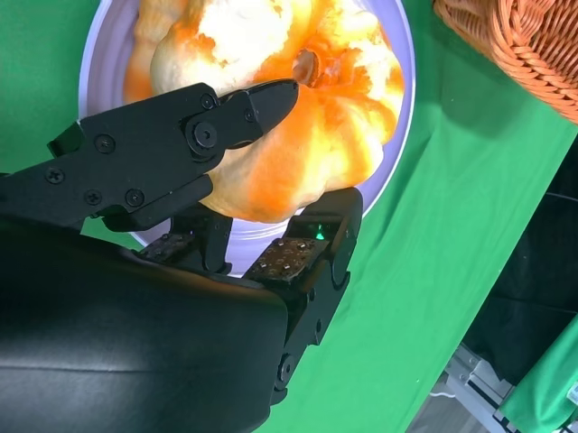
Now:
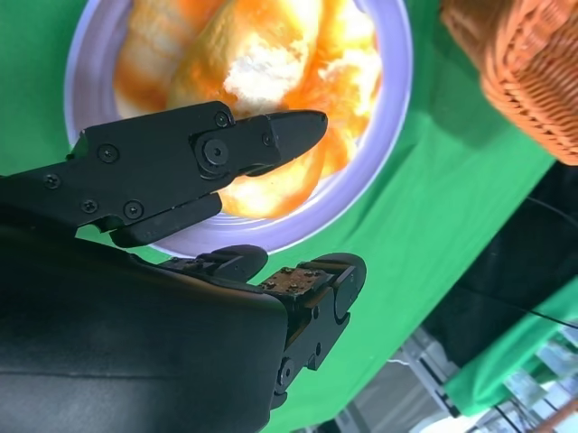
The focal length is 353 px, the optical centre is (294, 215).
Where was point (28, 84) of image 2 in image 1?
[46, 108]
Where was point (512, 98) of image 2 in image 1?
[525, 62]
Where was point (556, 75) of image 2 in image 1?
[559, 51]
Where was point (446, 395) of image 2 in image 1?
[506, 419]
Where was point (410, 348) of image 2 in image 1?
[456, 371]
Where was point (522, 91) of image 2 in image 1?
[533, 54]
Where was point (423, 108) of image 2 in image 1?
[431, 99]
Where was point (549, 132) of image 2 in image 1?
[566, 97]
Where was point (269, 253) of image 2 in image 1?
hidden
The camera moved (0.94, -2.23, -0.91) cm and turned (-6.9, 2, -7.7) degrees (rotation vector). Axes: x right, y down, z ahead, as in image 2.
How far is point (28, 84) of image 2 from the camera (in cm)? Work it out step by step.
Same point in image 1: (46, 108)
Lens distortion: small
Corrected for the turn = (46, 108) rotated by (6.9, -2, 7.7) degrees = (34, 20)
Parallax in y = 20 - 84 = -64 px
Pixels from centre = 20 - 215 = -195 px
Depth = (focal length * move down - pixels from centre * move ahead) / parallax = (353 * (-2.23) - (-195) * (-0.91)) / (-64) = (-787.19 - 177.45) / (-64) = -964.64 / (-64) = 15.1 cm
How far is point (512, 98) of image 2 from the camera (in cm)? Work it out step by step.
Same point in image 1: (525, 62)
Lens distortion: small
Corrected for the turn = (525, 62) rotated by (6.9, -2, 7.7) degrees = (542, 47)
Parallax in y = 47 - 98 = -51 px
Pixels from centre = 47 - 215 = -168 px
Depth = (focal length * move down - pixels from centre * move ahead) / parallax = (353 * (-2.23) - (-168) * (-0.91)) / (-51) = (-787.19 - 152.88) / (-51) = -940.07 / (-51) = 18.4 cm
